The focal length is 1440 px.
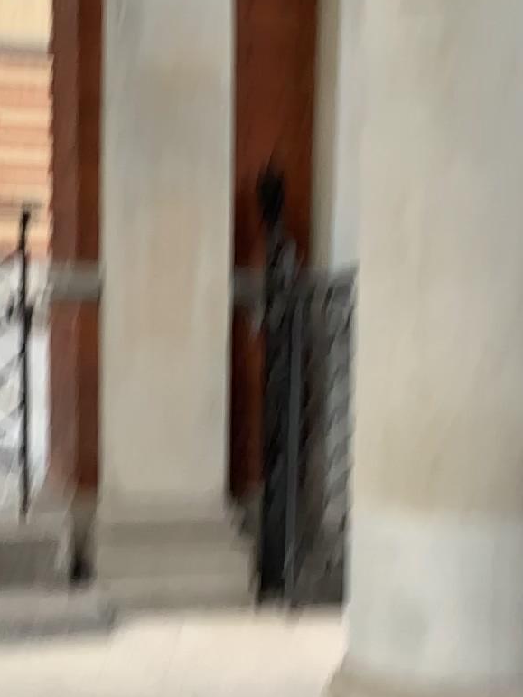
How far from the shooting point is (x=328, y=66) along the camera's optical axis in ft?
16.0

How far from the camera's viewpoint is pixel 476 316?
8.37 feet

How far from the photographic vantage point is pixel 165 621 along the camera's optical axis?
431 centimetres

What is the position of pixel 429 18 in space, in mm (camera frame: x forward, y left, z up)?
(2523, -289, 568)

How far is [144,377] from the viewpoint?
15.2 ft

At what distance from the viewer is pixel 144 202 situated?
15.1ft

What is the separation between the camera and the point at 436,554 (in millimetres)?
2562

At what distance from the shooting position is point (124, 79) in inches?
180

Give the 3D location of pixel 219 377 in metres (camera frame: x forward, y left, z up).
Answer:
(4.78, 0.14, -0.10)

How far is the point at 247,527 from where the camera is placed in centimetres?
492

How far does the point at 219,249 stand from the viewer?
15.6 ft
